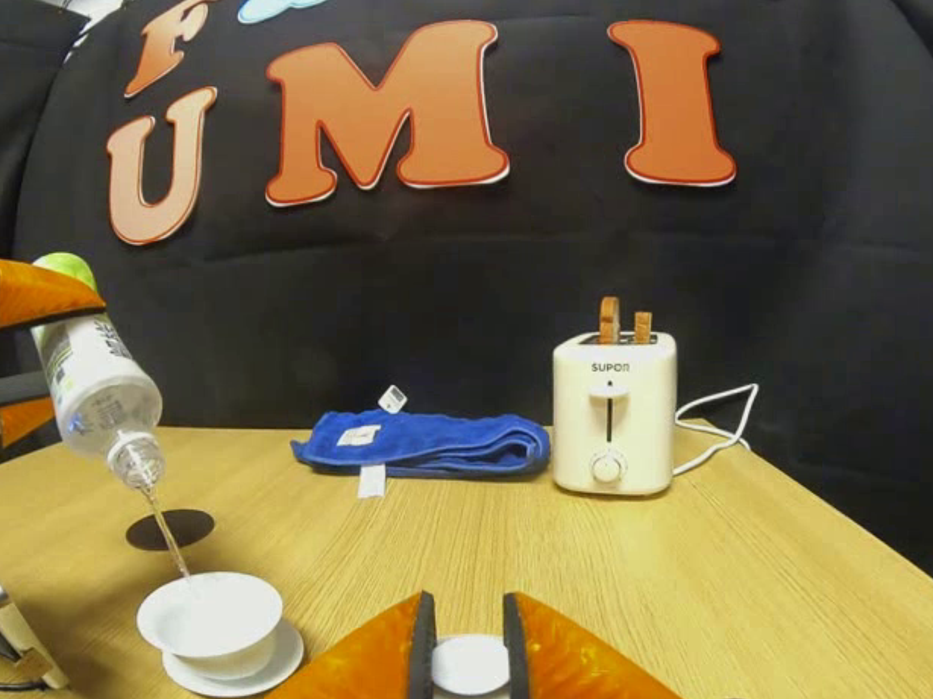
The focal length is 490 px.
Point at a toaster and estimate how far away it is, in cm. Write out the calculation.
Pixel: (613, 416)
Endpoints: (552, 394), (674, 399)
Size in pixels = sqrt((674 - 552)^2 + (399 - 394)^2) = 122 px
Physical size: about 11.7 cm
Distance from the camera = focal length * physical size / size in pixels = 490 * 11.7 / 122 = 47.0 cm
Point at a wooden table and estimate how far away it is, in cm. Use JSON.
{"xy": [701, 586], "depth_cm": 27.8}
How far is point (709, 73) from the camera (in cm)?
46.2
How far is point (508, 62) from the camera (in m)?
0.534
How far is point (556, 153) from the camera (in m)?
0.568
